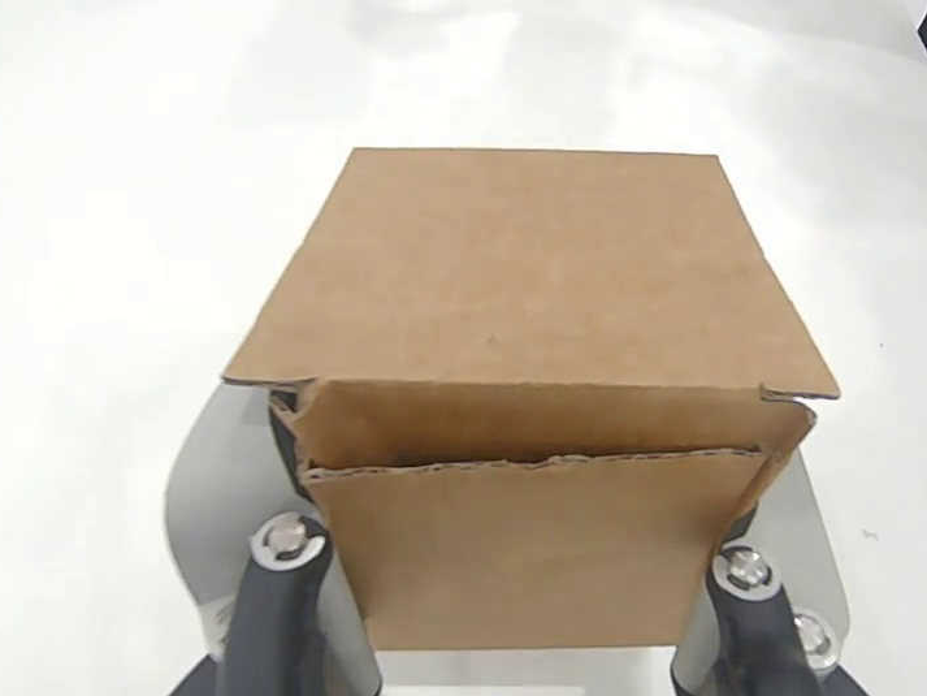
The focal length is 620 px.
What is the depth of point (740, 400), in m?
0.083
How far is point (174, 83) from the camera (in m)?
0.287
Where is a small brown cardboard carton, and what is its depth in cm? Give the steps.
Pixel: (535, 375)
Edges: (274, 399), (798, 399)
Apparent size = 798 - 274 = 524 px
Real size ≈ 7.3 cm
Distance = focal length × real size / apparent size = 620 × 7.3 / 524 = 8.6 cm
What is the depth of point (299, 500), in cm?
9.4
